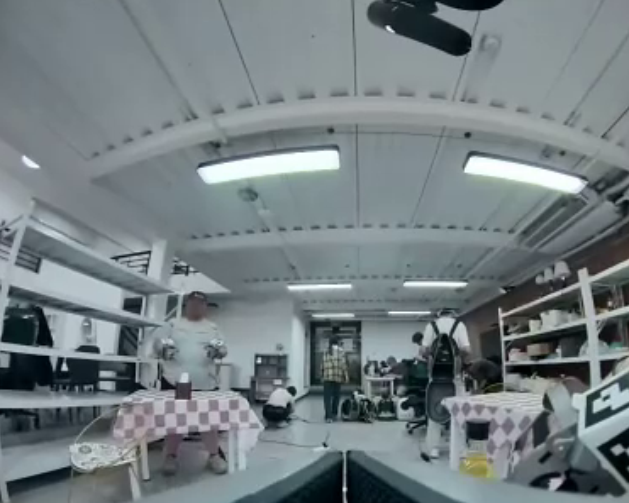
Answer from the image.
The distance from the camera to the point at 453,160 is two hundred thirty-three centimetres.
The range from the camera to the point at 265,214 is two hundred ninety-three centimetres.
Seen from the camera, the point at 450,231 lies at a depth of three hundred forty-four centimetres.
